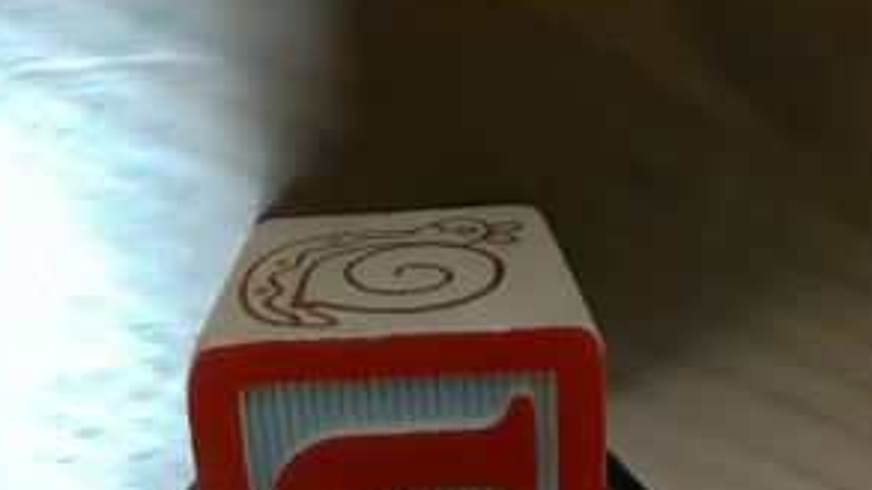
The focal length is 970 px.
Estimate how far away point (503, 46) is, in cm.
9.1
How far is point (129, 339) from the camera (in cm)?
10.2
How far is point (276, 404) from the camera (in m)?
0.07
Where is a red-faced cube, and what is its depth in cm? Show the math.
Position in the image: (395, 395)
Edge pixels: (196, 452), (602, 439)
Apparent size = √((602 - 196)² + (452 - 439)²) = 406 px
Physical size ≈ 3.0 cm
Depth = focal length · physical size / apparent size = 970 · 3.0 / 406 = 7.2 cm
